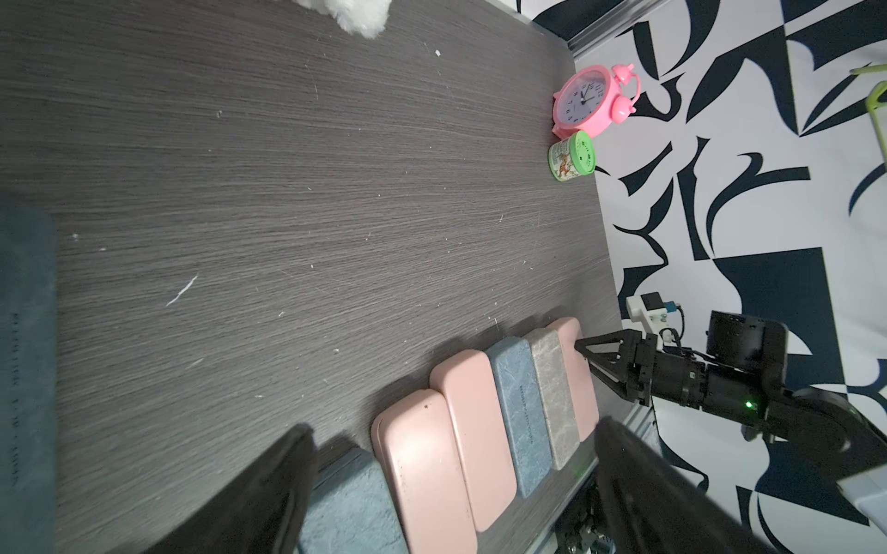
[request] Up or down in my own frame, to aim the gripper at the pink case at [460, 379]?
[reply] Down.
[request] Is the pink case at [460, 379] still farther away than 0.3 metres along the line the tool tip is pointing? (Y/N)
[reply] N.
